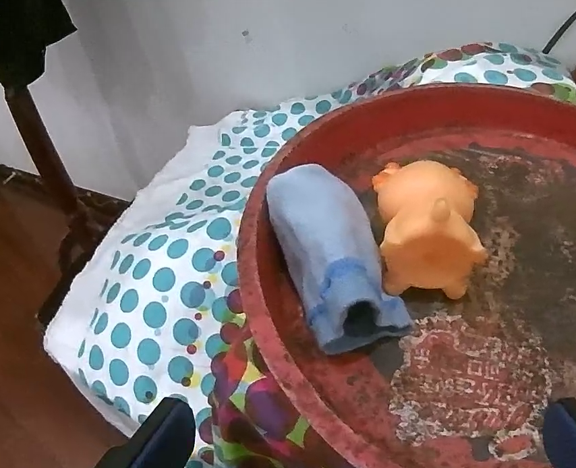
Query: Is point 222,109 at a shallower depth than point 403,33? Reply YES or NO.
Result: NO
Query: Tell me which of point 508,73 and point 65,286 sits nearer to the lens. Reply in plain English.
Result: The nearer to the camera, of point 508,73 and point 65,286, is point 508,73.
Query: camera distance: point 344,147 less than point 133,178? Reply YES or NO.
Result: YES
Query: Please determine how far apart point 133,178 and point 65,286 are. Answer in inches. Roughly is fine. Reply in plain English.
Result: Going straight from point 133,178 to point 65,286 covers 27 inches.
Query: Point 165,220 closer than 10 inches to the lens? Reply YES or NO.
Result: NO
